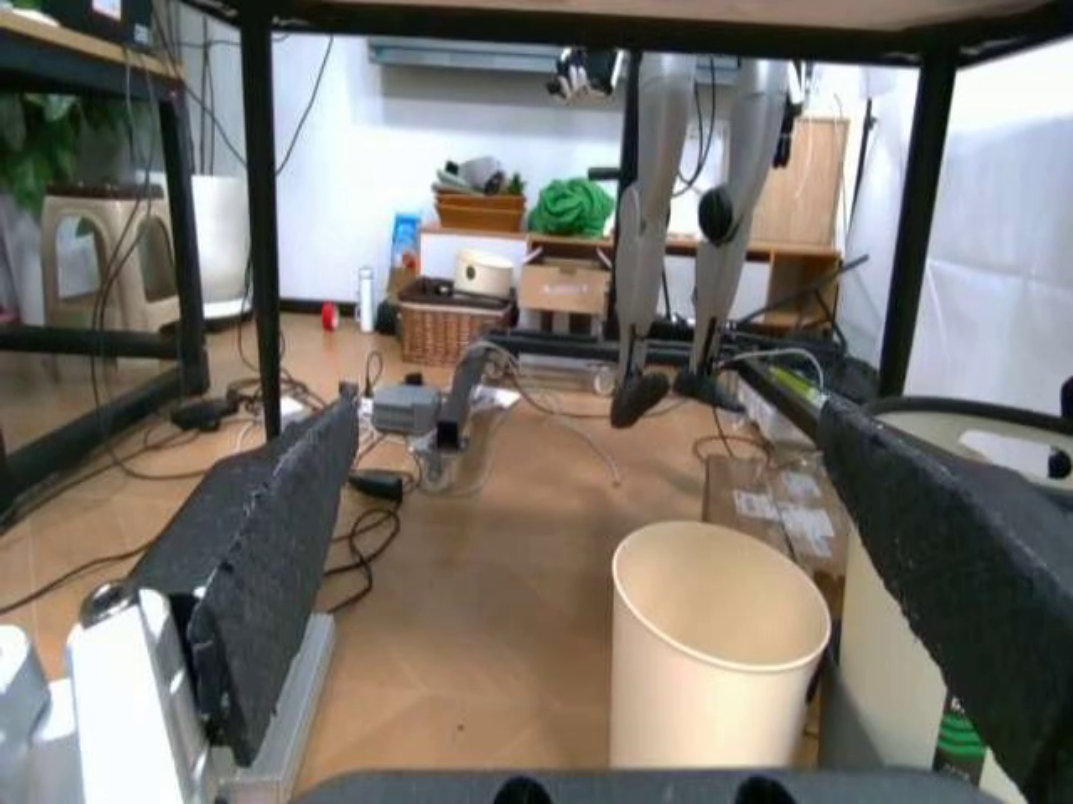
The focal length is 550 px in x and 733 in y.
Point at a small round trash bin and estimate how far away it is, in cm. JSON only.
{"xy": [721, 637], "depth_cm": 67.5}
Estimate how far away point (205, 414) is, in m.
1.538
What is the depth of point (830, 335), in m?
2.245
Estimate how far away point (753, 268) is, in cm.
232.9
